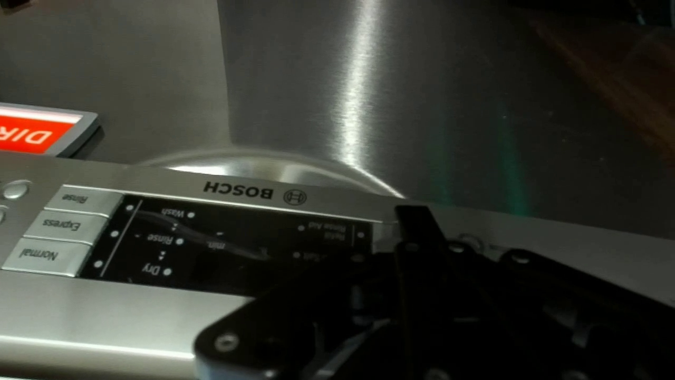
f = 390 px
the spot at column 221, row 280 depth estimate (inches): 6.3
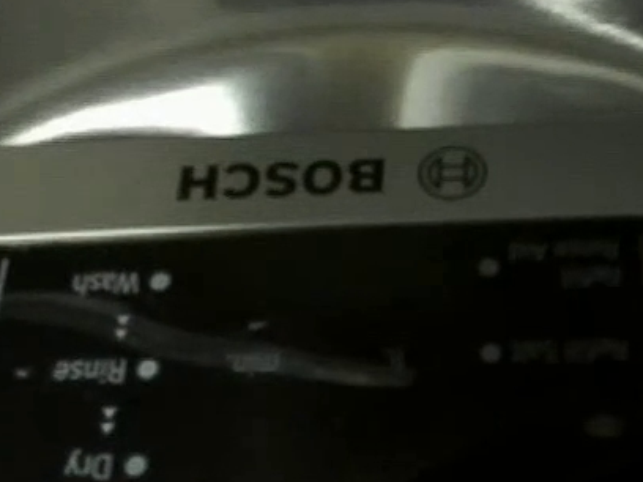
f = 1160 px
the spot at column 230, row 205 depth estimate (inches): 7.7
